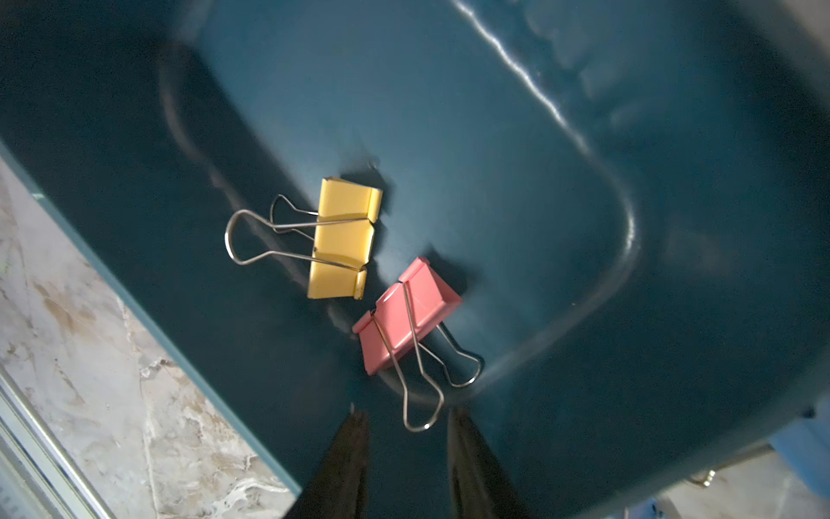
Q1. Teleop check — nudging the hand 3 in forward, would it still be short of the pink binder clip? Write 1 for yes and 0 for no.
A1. 0

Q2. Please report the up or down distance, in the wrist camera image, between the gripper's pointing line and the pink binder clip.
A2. 0.6 in up

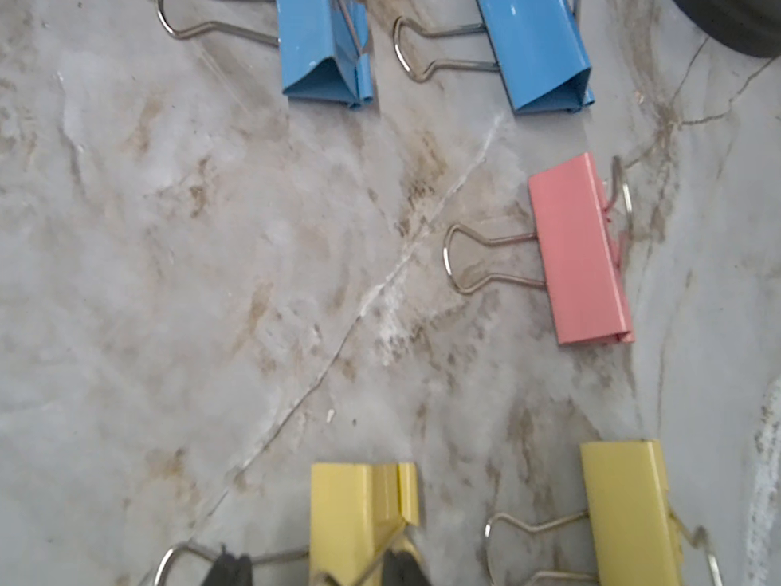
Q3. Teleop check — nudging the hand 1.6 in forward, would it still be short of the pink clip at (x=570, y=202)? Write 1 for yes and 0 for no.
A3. 1

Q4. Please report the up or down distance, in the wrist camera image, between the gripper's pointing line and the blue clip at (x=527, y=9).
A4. 3.2 in up

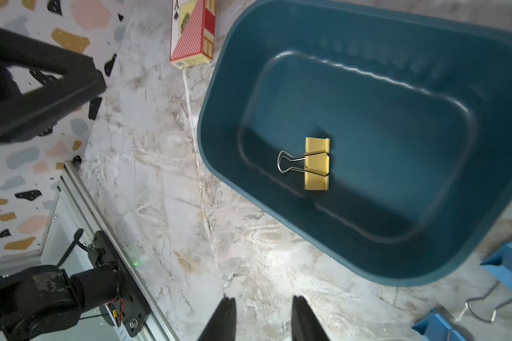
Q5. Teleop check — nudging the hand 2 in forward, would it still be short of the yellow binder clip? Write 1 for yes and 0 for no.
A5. 1

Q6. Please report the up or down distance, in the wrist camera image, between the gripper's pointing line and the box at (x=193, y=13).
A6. 6.2 in up

